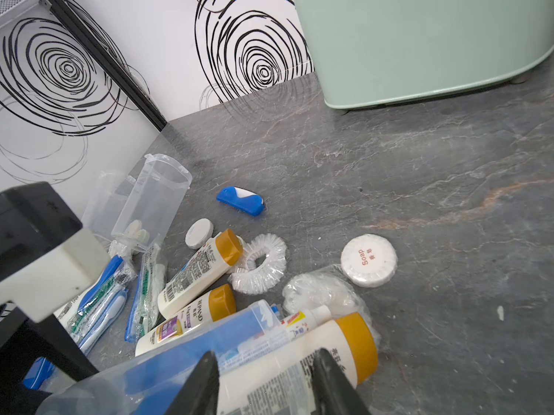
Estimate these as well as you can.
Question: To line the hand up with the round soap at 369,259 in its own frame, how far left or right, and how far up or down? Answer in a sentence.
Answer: It's 0.09 m to the right and 0.03 m down.

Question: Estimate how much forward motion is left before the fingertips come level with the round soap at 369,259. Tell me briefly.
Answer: 0.11 m.

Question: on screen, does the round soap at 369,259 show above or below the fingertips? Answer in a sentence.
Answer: The round soap at 369,259 appears above the fingertips in the picture.

